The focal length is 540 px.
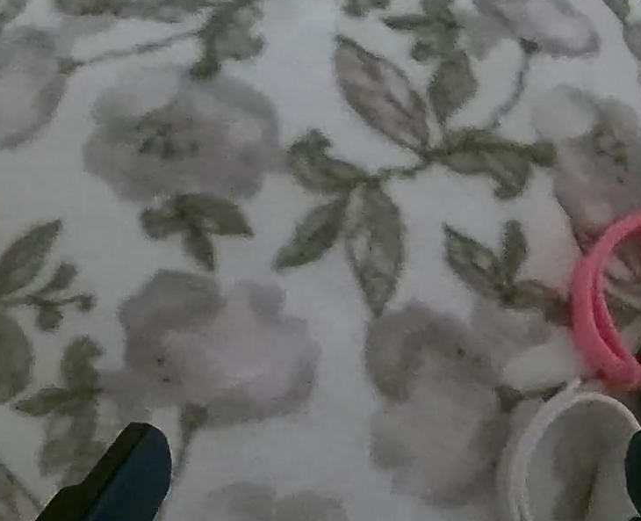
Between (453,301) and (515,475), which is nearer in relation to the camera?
(515,475)

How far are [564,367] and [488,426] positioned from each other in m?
0.034

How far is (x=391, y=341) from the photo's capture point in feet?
0.546

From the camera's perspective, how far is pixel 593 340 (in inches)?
6.24

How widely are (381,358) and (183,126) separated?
4.21 inches

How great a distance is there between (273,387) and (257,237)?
48 millimetres

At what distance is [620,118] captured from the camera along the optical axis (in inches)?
7.87

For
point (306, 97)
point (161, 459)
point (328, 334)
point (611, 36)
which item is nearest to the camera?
point (161, 459)

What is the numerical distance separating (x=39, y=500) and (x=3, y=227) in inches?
3.72

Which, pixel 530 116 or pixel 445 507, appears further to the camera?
pixel 530 116

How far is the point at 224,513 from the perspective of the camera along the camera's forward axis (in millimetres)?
148

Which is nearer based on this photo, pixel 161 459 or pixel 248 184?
pixel 161 459

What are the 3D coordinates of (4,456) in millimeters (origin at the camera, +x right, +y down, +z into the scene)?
(-107, 62, 148)

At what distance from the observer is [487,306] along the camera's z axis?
0.171 meters

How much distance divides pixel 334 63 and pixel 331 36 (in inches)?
0.57

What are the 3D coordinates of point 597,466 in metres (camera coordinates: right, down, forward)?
(0.092, 0.070, 0.155)

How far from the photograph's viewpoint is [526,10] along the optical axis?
0.216 meters

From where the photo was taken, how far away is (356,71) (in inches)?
7.80

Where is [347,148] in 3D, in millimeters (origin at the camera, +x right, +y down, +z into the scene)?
(9, -39, 187)

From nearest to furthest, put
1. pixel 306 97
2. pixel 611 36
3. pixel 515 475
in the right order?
pixel 515 475
pixel 306 97
pixel 611 36

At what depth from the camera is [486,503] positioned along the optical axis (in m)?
0.151

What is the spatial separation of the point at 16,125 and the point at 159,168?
0.069 meters

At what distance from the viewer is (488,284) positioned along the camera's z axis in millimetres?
174
